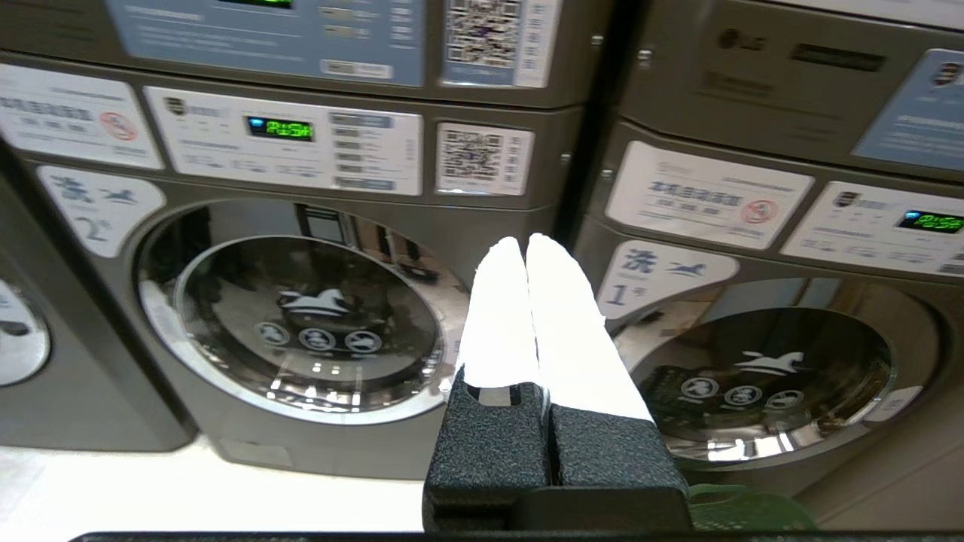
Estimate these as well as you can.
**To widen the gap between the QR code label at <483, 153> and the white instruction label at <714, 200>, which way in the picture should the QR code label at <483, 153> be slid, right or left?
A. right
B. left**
B

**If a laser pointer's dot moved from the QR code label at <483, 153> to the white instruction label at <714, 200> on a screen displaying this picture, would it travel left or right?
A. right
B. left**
A

